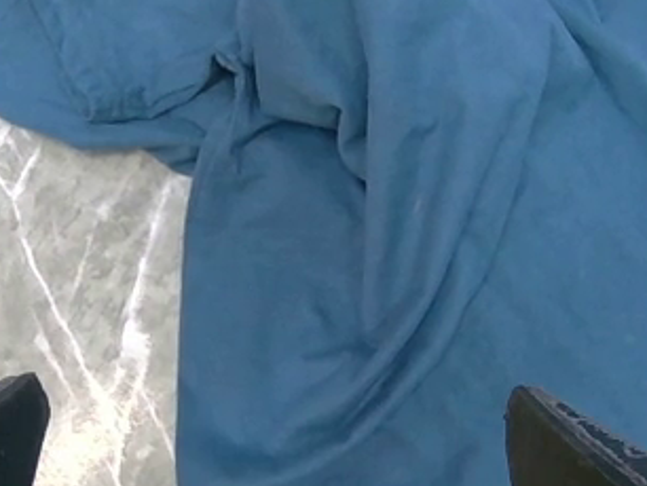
(1) the depth at the point at 550,372? I need it in inches. Format: JSON
Solution: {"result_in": 16.5}
(2) Between the point at 576,271 and the point at 609,480, how far is it? I need it in inches. Format: JSON
Solution: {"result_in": 13.8}
(3) Guess how far the point at 609,480 is from the lens. I need it in inches. Format: JSON
Solution: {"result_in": 3.8}
